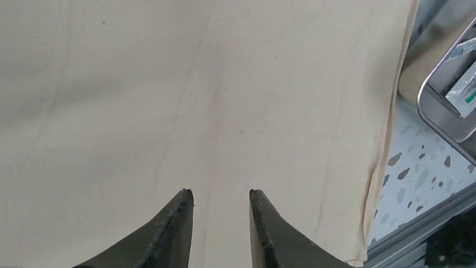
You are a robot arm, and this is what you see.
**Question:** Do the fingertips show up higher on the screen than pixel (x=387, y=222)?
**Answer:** yes

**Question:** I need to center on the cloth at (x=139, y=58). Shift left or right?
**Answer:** left

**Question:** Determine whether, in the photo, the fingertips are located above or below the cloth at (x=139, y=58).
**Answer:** below

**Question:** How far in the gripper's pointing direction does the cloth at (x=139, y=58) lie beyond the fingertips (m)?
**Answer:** 0.091m

